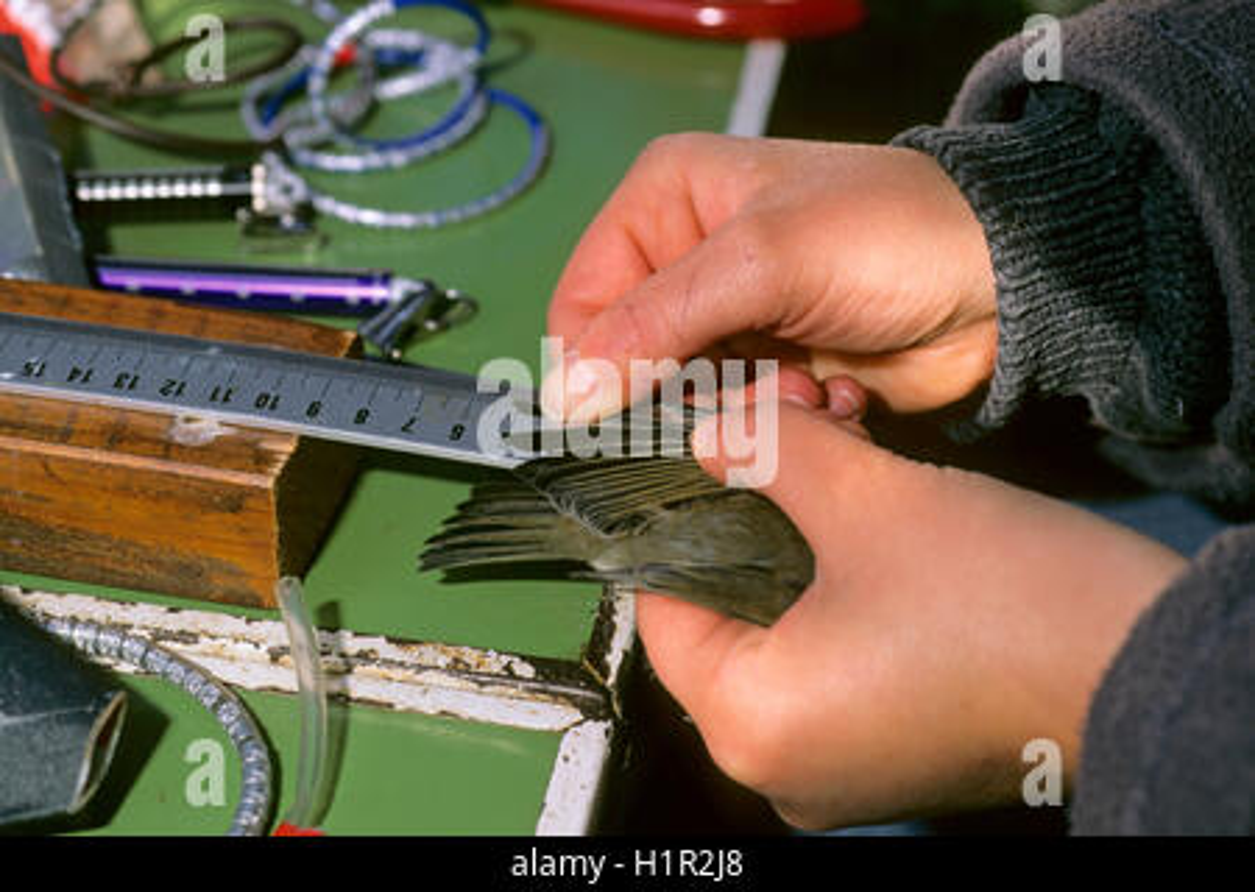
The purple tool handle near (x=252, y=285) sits 44 centimeters from the camera.
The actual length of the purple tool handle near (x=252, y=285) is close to 7 centimeters.
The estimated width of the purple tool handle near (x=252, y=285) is 1 centimeter.
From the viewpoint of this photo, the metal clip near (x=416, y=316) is 44 centimeters away.
